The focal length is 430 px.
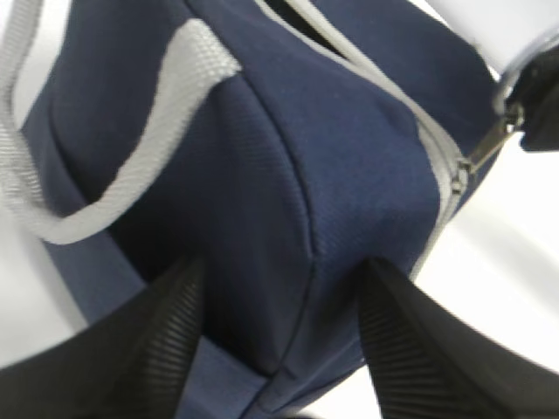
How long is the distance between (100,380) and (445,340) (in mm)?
60

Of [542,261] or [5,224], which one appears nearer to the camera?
[5,224]

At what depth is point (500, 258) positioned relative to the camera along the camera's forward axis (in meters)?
0.433

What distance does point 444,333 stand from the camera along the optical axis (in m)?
0.082

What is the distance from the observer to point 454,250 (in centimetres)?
41.8

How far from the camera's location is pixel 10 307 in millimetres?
241

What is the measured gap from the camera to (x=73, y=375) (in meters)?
0.067

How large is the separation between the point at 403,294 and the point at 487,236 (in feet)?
1.282

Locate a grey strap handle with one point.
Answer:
[132, 174]

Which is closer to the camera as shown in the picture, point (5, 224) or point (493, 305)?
point (5, 224)

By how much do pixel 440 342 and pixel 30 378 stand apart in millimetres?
69

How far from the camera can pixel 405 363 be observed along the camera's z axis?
0.090 metres

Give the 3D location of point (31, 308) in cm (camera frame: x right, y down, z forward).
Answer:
(-14.0, 6.4, 24.5)

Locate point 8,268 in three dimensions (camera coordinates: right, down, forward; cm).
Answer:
(-15.6, 4.2, 25.0)

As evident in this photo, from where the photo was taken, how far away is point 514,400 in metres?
0.062

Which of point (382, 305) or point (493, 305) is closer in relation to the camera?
point (382, 305)

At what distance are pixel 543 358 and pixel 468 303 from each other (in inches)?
3.30

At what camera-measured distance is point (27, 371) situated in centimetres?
6.8
